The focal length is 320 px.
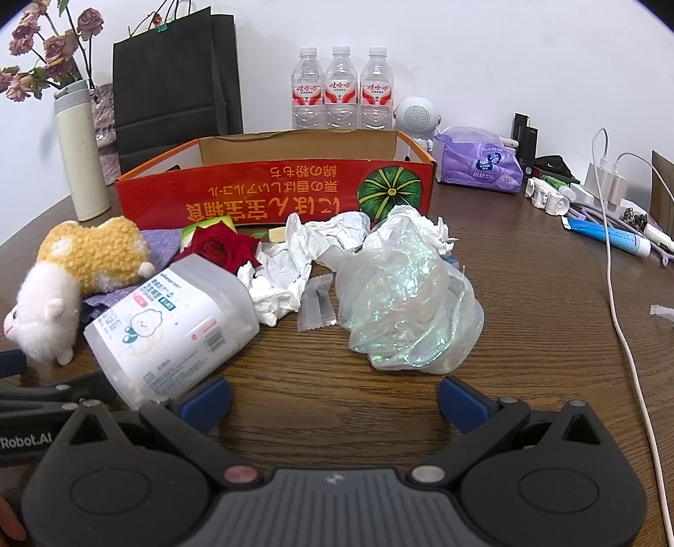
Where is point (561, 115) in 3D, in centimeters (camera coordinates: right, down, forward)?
(48.7, -36.4, 50.9)

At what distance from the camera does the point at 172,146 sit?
20.41 inches

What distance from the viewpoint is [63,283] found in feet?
0.518

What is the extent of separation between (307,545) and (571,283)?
30.2 centimetres

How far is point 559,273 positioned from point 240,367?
285 millimetres

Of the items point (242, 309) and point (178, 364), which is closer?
point (178, 364)

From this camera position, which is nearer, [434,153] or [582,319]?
[582,319]

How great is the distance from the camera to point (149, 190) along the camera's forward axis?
0.280 meters

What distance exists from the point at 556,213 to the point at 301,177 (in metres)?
0.367

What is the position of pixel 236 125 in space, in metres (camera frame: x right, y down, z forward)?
(-0.202, -0.307, 0.580)

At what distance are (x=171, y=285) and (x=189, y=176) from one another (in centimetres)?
16.4

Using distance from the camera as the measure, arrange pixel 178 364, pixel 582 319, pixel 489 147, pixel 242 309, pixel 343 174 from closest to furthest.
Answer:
pixel 178 364 → pixel 242 309 → pixel 582 319 → pixel 343 174 → pixel 489 147

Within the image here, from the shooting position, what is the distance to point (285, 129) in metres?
0.608

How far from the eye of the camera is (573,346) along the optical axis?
0.174 meters

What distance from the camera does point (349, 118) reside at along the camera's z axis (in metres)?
0.541

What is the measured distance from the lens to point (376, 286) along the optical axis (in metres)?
0.146

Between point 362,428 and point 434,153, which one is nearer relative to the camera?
point 362,428

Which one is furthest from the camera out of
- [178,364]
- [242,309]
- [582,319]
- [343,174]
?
[343,174]

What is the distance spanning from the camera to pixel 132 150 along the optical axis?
52.2cm

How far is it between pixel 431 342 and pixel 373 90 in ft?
1.683

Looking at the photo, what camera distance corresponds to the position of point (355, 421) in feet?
0.451

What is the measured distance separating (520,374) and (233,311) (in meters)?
0.162

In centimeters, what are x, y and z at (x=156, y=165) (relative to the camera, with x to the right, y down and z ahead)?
(-23.0, -14.5, 34.9)
